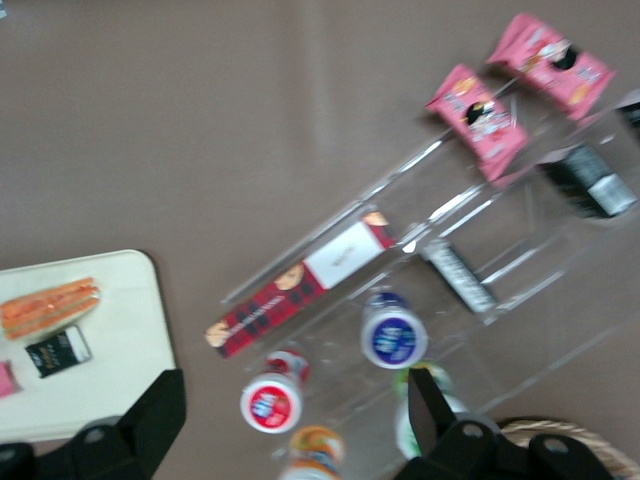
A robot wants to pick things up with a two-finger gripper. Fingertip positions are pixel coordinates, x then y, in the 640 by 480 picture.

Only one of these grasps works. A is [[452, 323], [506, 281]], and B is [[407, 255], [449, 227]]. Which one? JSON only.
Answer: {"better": "A", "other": "off_balance"}

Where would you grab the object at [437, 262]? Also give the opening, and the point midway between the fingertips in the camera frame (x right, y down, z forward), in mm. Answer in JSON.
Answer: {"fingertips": [[434, 288], [474, 258]], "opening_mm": 51, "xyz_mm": [134, 34, 396]}

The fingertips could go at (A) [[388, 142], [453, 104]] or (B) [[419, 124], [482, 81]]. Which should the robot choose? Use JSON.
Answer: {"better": "B", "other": "finger_hits_object"}

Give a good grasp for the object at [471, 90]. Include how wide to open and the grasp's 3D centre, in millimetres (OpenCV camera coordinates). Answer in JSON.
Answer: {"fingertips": [[448, 146], [497, 100]], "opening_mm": 76, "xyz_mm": [174, -137, 450]}

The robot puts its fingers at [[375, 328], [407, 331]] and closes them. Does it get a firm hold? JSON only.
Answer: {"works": false, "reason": "too_narrow"}

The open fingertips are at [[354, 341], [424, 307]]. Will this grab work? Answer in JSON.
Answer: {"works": true}

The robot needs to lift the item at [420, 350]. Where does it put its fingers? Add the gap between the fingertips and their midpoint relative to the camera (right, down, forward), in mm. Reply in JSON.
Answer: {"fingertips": [[352, 337], [431, 321]], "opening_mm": 79, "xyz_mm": [67, 88, 382]}

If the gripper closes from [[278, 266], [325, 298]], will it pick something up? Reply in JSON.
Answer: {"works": true}

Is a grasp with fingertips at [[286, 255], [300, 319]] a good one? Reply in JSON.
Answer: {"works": true}

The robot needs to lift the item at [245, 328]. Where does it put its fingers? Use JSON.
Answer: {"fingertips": [[284, 260], [317, 304]]}

